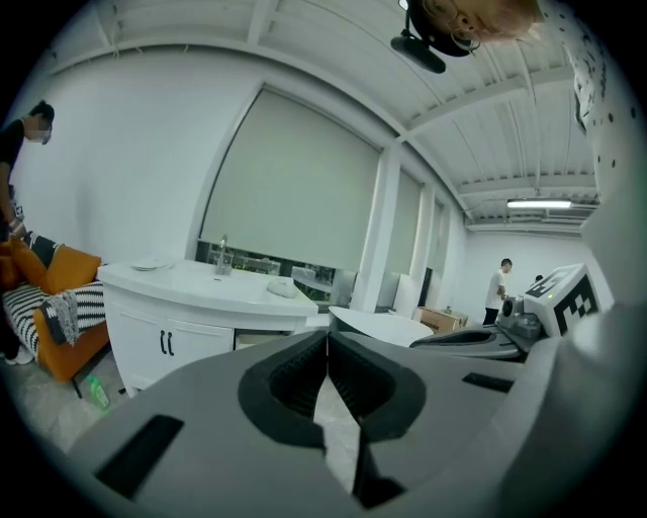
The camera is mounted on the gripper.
(1) I'd like the distance from the camera to the spot at 458,216. Use feet. A rough figure will do. Tell me briefly.
Solution: Depth: 9 feet.
(2) what depth is the spot at 433,244 at
Use feet. A rough figure will do. Answer in a sentence.
Solution: The spot at 433,244 sits about 8 feet away.
(3) Judging from the image, how far is the spot at 326,301 from the spot at 427,254? Use feet. A rough figure will do. Tell me briefly.
Solution: Close to 5 feet.
(4) Depth estimate for the spot at 327,181, please. Use feet. A rough figure will do. Tell me briefly.
Solution: 4 feet from the camera.
(5) Where along the depth axis is the spot at 427,254, counting from the camera? Use feet. A rough figure will do. Answer in a sentence.
Solution: The camera is 7 feet from the spot at 427,254.
(6) Along the viewing direction, how far away is the spot at 423,199? Use feet. A rough figure will do. Answer in a sentence.
Solution: The spot at 423,199 sits about 7 feet away.
